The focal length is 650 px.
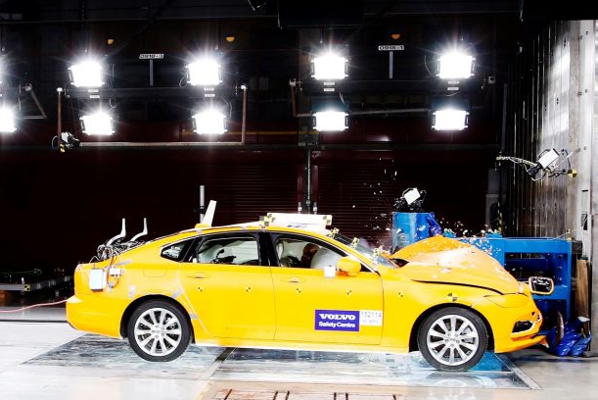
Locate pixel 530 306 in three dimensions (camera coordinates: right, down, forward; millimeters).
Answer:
(2556, 1172, 6908)

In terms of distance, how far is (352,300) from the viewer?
6.82m

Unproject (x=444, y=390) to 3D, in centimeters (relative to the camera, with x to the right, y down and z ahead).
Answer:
(143, 187, 619)

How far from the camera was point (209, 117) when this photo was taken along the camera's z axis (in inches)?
524

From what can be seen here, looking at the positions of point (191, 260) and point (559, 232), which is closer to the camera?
point (191, 260)

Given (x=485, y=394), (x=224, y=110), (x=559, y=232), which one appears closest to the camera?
(x=485, y=394)

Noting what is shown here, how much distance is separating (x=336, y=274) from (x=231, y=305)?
3.88ft

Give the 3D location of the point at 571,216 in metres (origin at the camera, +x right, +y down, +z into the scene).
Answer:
(3.75, 0.22, 8.63)

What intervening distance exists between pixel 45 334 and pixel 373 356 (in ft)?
15.4

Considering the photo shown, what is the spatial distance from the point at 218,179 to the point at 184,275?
8.36m

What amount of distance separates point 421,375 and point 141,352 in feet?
10.2

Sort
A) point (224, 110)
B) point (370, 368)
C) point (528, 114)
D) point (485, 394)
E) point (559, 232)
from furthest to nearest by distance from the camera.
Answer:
1. point (224, 110)
2. point (528, 114)
3. point (559, 232)
4. point (370, 368)
5. point (485, 394)

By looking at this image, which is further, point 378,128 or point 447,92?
point 378,128

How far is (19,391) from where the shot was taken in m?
6.43

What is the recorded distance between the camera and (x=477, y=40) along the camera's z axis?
14.2 m

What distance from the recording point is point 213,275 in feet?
23.6

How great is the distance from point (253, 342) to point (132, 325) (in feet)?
4.55

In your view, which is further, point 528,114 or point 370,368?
point 528,114

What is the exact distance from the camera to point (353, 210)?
582 inches

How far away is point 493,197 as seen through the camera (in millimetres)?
13880

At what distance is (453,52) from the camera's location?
1140cm

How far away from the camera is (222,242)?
7.45 meters

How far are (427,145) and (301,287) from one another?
8082 millimetres
